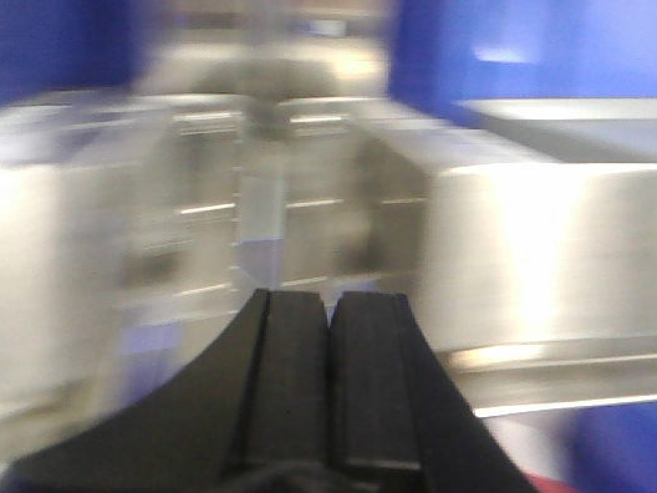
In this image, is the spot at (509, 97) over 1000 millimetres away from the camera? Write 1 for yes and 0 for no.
0

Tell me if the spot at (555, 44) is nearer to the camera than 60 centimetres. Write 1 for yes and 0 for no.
1

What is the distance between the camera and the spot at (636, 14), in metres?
about 0.437 metres

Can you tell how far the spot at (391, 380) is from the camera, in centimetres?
about 8.9 centimetres

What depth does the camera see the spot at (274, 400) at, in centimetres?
about 8.4 centimetres

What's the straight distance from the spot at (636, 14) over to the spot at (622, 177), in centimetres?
about 29.9 centimetres

